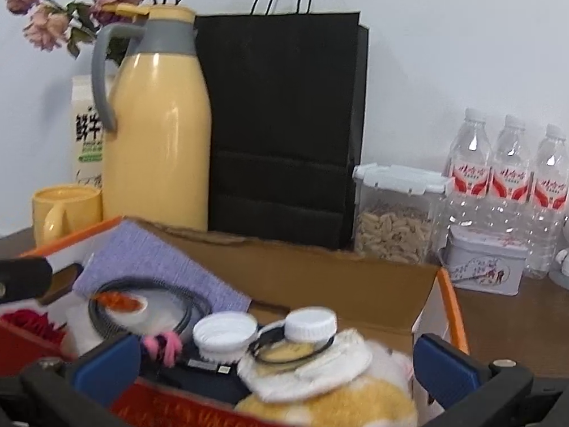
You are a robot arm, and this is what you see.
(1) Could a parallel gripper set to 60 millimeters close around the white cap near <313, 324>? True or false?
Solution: true
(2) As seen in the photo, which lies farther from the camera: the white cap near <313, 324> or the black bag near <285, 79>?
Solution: the black bag
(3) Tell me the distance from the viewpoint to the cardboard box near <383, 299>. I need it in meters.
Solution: 0.376 meters
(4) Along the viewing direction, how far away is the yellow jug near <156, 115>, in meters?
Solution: 0.455 meters
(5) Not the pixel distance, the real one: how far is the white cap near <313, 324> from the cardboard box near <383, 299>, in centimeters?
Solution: 16.4 centimeters
